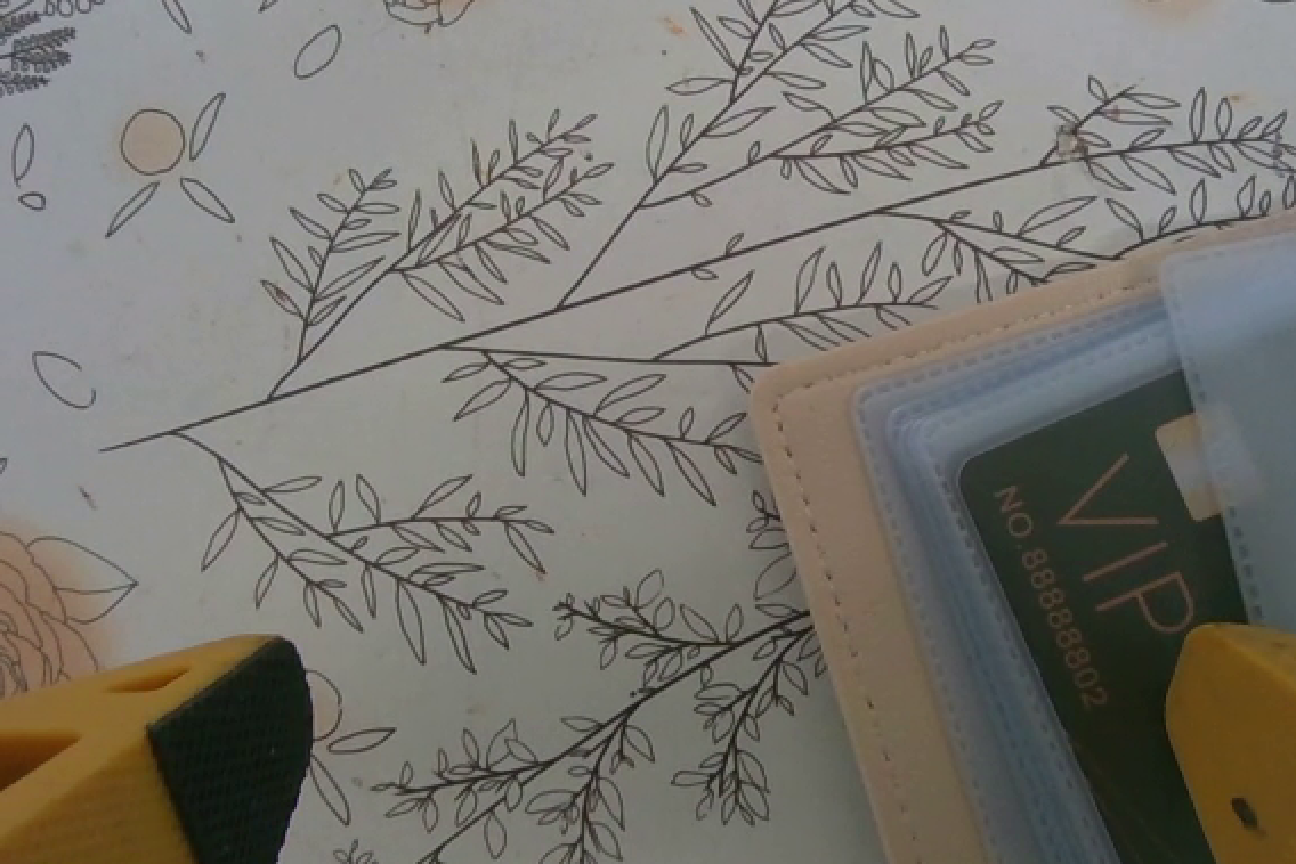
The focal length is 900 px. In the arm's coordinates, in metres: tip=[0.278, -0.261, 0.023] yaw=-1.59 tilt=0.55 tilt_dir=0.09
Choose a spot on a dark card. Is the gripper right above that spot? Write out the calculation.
Dark card: at (1096, 518)
Spot straight below the gripper: (746, 641)
Error right in the picture ≈ 0.040 m
Error up in the picture ≈ 0.015 m
Picture right, in the arm's axes = (cos(yaw), sin(yaw)) = (cos(-1.59), sin(-1.59)) = (-0.019, -1.000)
Picture up, in the arm's axes = (-sin(yaw), cos(yaw)) = (1.000, -0.019)
Move = error right × picture right + error up × picture up = 0.040 × (-0.019, -1.000) + 0.015 × (1.000, -0.019) = (0.014, -0.040) m
Target = tip + move = (0.278, -0.261) + (0.014, -0.040) = (0.292, -0.301) m
Distance to move = √(0.014² + (-0.040)²) = 0.042 m
Lined up (within 0.02 m)? 0.042 ≥ 0.02, so no
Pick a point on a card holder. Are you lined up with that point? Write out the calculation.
Card holder: at (843, 420)
Spot straight below the gripper: (746, 641)
Error right in the picture ≈ 0.012 m
Error up in the picture ≈ 0.026 m
Picture right, in the arm's axes = (cos(yaw), sin(yaw)) = (cos(-1.59), sin(-1.59)) = (-0.019, -1.000)
Picture up, in the arm's axes = (-sin(yaw), cos(yaw)) = (1.000, -0.019)
Move = error right × picture right + error up × picture up = 0.012 × (-0.019, -1.000) + 0.026 × (1.000, -0.019) = (0.026, -0.012) m
Target = tip + move = (0.278, -0.261) + (0.026, -0.012) = (0.304, -0.273) m
Distance to move = √(0.026² + (-0.012)²) = 0.029 m
Lined up (within 0.02 m)? 0.029 ≥ 0.02, so no
